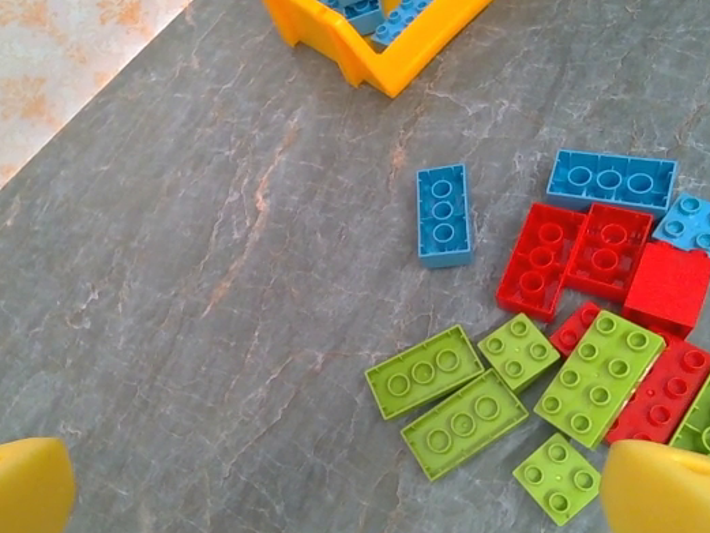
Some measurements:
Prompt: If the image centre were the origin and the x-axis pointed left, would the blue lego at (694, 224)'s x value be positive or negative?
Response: Negative.

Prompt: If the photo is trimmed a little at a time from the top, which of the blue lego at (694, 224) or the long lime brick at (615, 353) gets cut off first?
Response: The blue lego.

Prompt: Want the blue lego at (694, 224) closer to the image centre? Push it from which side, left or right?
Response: Right.

